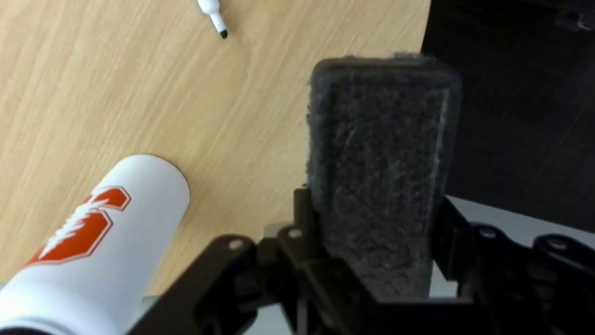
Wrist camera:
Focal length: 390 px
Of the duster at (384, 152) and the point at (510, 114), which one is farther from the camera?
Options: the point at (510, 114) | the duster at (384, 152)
the point at (510, 114)
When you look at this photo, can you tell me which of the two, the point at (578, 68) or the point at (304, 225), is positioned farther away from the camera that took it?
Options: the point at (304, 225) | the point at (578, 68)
the point at (578, 68)
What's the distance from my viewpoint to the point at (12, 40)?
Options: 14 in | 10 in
14 in
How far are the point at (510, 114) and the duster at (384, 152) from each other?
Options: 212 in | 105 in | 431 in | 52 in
52 in
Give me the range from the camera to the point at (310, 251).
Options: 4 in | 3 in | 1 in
4 in
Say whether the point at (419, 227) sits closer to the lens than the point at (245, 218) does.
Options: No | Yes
Yes
